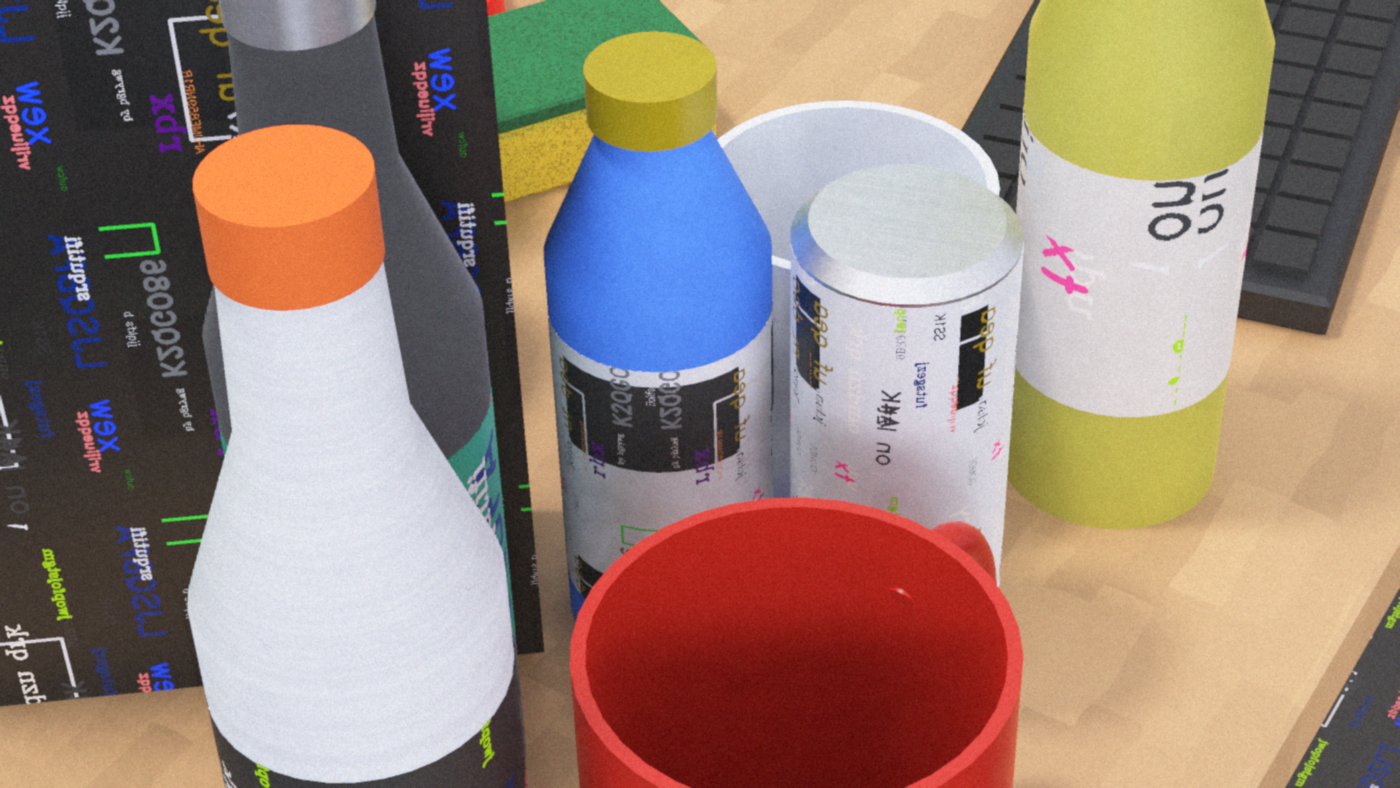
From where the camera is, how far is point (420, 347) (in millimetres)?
517

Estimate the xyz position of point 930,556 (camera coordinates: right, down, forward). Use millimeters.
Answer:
(48, 34, 519)

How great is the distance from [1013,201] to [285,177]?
1.304 ft

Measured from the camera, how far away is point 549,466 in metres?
0.71

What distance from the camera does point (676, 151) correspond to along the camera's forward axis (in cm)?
56.3

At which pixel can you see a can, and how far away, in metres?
[905,345], 0.557 metres

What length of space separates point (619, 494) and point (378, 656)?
6.59 inches

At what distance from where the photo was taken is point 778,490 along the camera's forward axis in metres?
0.68

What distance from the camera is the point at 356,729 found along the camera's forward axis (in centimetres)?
45.7

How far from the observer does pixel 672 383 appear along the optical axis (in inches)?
23.08

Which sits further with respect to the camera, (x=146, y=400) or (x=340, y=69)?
(x=146, y=400)

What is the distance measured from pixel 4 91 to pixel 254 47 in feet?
0.26

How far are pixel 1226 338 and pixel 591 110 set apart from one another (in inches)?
7.68

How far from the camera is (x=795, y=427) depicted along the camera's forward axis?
597mm

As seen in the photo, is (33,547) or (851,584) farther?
(33,547)

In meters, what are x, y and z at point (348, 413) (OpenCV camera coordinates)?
(-0.060, 0.003, 0.430)

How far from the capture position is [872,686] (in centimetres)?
55.4
